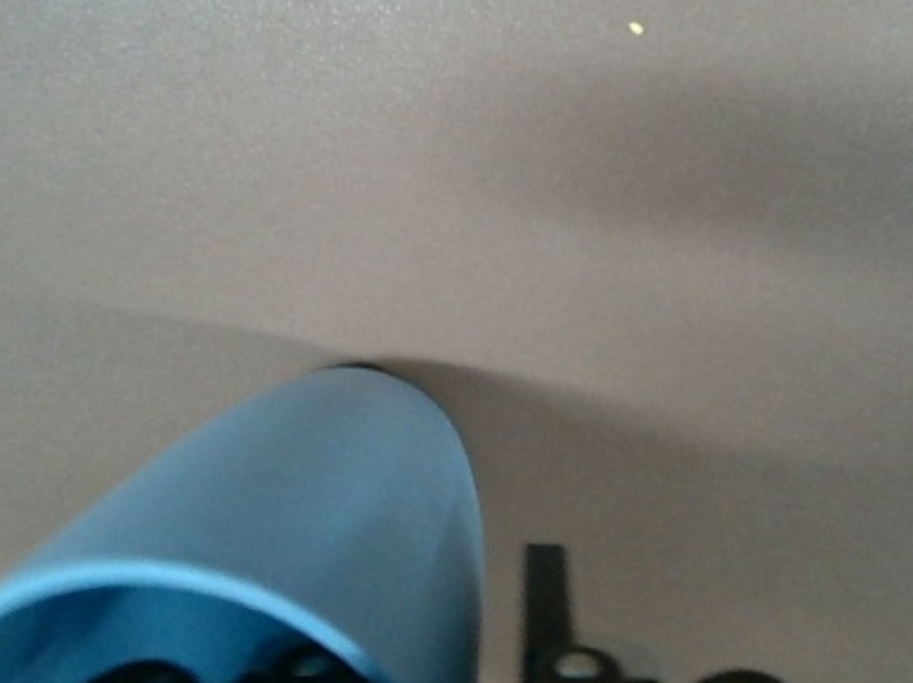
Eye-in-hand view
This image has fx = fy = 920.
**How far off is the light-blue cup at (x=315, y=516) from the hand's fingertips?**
Approximately 0.050 m.

